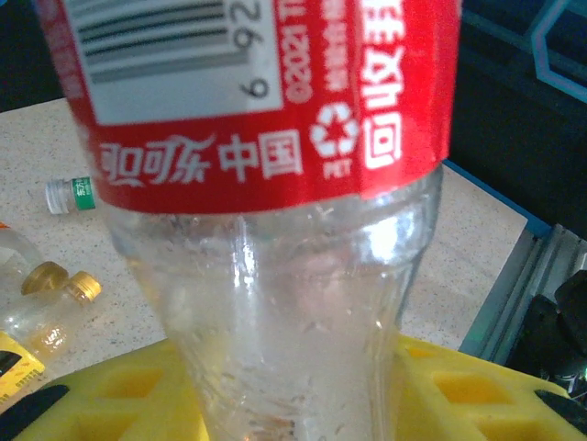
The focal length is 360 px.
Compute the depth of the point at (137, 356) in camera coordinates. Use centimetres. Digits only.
7.5
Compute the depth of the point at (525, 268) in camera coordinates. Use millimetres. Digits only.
582
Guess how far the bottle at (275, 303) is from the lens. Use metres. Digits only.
0.064
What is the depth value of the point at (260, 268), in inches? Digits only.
2.4
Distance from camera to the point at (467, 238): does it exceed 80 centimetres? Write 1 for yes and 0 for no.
0
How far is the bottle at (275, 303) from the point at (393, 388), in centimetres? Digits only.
3.3
